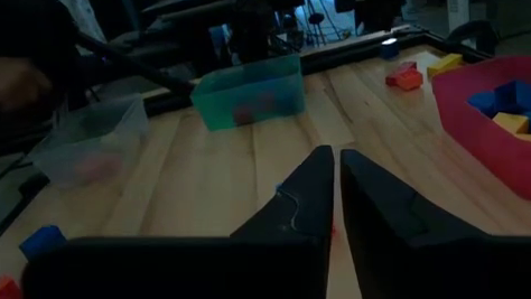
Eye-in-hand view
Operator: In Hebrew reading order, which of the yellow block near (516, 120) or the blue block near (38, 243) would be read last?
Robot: the blue block
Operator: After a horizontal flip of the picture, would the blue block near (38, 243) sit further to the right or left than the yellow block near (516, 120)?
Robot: right
